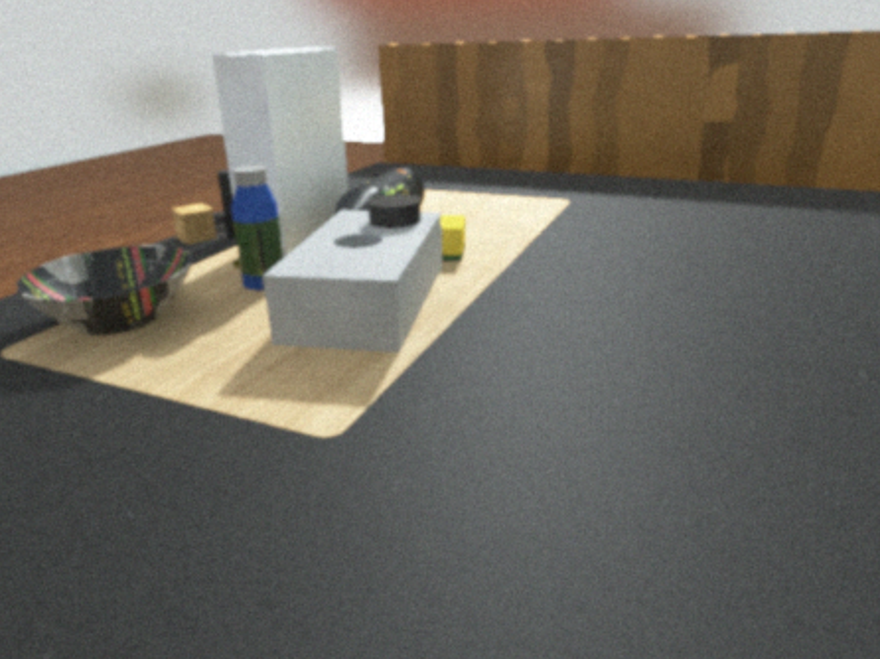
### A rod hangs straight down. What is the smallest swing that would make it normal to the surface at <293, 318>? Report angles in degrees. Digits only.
90

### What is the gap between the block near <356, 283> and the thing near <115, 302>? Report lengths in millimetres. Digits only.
88

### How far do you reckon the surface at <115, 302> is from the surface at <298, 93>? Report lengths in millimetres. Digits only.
311

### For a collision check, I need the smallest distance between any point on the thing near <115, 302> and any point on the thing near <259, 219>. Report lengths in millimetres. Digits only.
47

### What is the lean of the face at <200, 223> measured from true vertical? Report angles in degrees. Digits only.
1

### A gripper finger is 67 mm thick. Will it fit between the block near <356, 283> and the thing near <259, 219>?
nope

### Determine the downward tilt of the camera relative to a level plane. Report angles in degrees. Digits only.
25

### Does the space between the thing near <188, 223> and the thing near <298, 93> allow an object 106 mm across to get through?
nope

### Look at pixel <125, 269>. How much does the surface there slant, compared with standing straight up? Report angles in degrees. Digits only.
37

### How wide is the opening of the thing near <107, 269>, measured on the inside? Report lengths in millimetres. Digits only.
133

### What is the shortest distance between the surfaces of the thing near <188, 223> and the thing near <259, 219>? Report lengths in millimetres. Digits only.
167

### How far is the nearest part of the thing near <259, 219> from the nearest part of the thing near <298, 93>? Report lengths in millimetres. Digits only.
50

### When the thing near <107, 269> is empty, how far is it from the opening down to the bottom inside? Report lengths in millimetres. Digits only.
38

